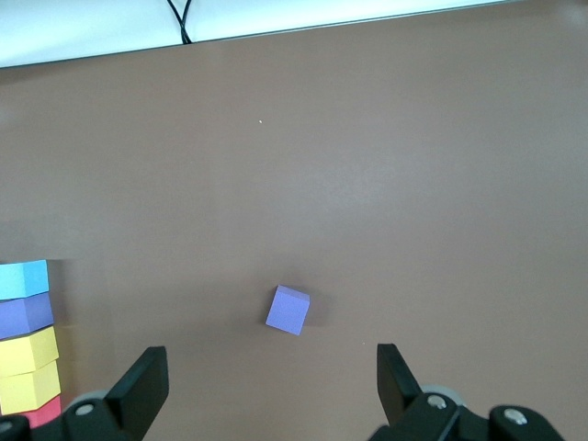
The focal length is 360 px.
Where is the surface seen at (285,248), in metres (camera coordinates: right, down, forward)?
(-0.020, 0.049, 0.653)

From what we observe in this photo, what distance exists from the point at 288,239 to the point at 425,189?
266 millimetres

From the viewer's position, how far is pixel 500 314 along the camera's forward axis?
64.5cm

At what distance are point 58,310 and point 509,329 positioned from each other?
837 millimetres

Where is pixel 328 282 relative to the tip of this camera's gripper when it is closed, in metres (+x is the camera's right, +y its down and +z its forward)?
(0.070, 0.051, 0.488)

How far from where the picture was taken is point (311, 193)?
653 millimetres

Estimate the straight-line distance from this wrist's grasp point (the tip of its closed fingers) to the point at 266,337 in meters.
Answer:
0.514

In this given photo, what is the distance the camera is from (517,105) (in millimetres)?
646

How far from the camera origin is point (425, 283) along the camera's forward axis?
25.52 inches

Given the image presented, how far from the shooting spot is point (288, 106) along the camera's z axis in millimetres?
654

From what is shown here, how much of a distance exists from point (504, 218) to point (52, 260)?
0.842 metres

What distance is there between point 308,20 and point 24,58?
1.754ft

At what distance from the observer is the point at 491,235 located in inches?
25.44

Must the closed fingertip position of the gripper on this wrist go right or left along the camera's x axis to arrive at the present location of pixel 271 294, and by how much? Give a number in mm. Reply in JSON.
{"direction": "left", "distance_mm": 35}

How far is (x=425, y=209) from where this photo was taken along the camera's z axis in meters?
0.649

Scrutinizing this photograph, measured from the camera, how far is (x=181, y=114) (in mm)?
657

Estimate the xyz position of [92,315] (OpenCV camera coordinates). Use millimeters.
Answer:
(-381, 175, 659)

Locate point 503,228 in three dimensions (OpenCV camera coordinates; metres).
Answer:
(0.378, 0.012, 0.646)

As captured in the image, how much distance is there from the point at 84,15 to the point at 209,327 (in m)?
0.609

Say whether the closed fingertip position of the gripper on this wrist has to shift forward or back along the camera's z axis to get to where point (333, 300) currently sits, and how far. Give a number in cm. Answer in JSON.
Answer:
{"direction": "forward", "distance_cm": 48.8}

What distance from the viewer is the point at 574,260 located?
643 millimetres

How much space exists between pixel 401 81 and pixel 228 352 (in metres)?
0.593
